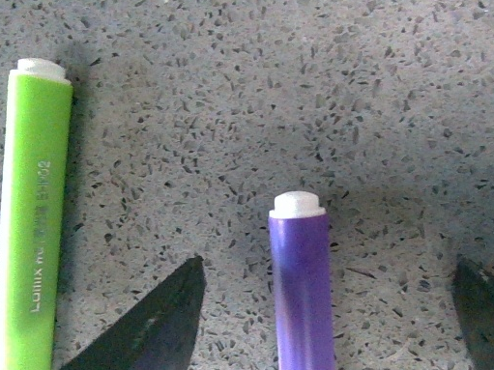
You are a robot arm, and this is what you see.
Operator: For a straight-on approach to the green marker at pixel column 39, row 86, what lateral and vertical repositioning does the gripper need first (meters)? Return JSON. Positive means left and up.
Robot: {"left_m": 0.081, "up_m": 0.041}
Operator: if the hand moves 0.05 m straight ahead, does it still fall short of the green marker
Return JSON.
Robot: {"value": false}
